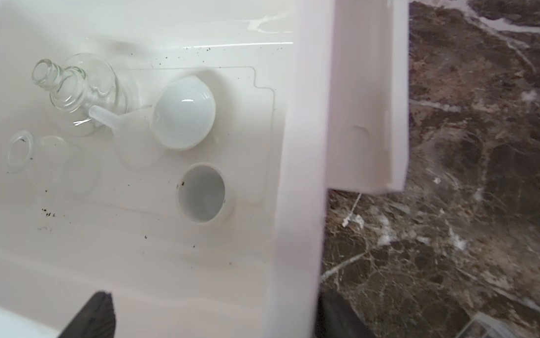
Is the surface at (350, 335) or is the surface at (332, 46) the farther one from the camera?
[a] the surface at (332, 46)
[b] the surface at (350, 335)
[a]
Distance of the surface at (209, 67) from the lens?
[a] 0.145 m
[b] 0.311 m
[b]
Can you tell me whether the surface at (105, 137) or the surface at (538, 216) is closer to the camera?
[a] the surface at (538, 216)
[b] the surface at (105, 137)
[a]
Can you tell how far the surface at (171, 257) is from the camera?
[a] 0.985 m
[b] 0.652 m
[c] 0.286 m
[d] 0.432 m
[c]
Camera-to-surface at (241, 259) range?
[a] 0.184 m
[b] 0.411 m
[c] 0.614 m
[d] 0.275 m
[d]
